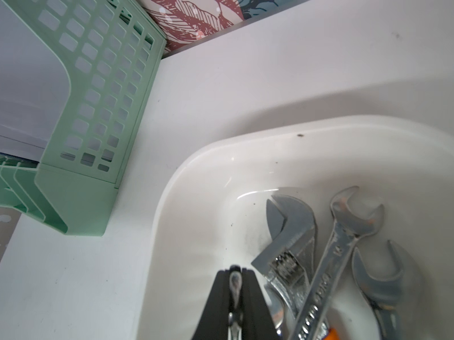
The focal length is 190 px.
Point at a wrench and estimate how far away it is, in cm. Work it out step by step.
Position in the image: (393, 294)
Opposite edges: (366, 300), (422, 276)
Apparent span = √((422 - 366)² + (300 - 276)²) = 61 px
Physical span ≈ 3.2 cm
Depth = focal length × physical span / apparent span = 190 × 3.2 / 61 = 10.0 cm
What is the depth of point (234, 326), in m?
0.074
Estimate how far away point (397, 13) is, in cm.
16.1
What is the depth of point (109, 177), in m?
0.251
